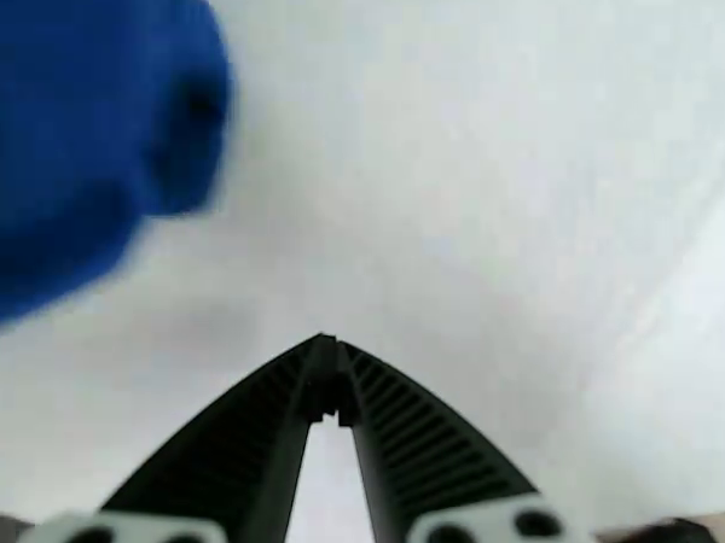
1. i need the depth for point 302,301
~14.9 centimetres
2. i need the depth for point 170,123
~13.2 centimetres
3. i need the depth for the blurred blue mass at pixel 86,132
~13.4 centimetres
